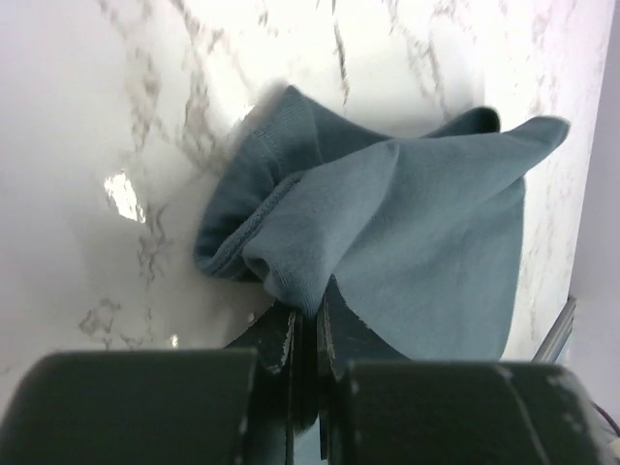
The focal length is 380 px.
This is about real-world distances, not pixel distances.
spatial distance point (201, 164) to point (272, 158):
2.8 centimeters
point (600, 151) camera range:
56.0 centimeters
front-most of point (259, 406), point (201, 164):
point (259, 406)
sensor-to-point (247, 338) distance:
8.4 centimeters
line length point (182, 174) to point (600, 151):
64.9 centimeters
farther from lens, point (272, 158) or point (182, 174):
point (272, 158)
